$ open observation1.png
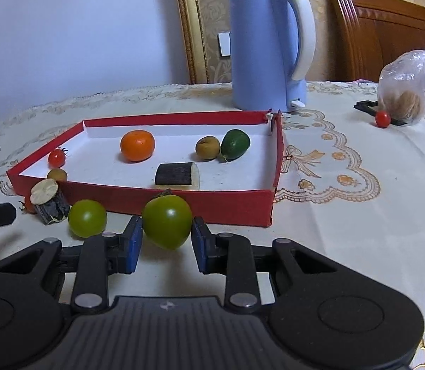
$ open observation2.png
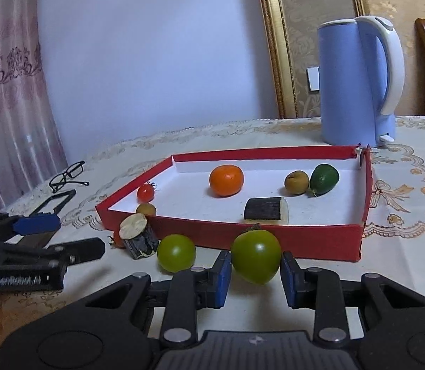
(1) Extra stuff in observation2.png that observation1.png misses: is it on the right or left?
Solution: left
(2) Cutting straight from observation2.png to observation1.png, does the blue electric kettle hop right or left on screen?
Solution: left
